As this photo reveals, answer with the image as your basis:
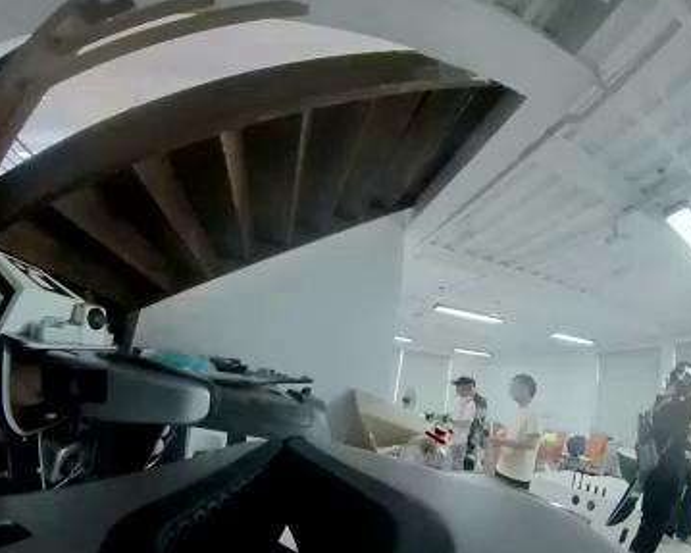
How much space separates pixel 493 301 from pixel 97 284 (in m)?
4.76

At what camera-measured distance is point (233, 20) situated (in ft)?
2.55

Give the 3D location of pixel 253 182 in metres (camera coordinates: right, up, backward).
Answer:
(-0.421, 0.445, -1.270)

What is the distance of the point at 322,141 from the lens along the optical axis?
122.4 cm

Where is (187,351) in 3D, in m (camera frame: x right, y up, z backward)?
(-1.016, -0.490, -1.667)

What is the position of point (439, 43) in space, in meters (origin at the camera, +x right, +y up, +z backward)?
(0.391, 0.894, -0.953)

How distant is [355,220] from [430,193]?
1.876 feet

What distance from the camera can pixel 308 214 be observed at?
1829mm

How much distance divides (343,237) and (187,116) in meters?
1.50

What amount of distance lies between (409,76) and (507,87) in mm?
670

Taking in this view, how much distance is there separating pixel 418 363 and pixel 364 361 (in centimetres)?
497.5

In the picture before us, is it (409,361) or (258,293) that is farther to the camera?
(409,361)

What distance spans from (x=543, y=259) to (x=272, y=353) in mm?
2982

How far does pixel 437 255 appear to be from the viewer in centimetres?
302.7

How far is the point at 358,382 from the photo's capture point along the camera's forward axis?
1971mm

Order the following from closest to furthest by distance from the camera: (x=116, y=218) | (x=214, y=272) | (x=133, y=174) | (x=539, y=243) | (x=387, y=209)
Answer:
(x=133, y=174) < (x=116, y=218) < (x=214, y=272) < (x=387, y=209) < (x=539, y=243)

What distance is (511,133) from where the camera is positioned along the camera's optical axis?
1321mm

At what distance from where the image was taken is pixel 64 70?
572 millimetres

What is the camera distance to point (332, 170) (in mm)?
1407

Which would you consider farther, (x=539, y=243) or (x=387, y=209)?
(x=539, y=243)

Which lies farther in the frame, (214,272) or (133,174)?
(214,272)

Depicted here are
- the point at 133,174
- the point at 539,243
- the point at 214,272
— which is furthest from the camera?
the point at 539,243

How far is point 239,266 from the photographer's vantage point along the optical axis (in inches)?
71.89
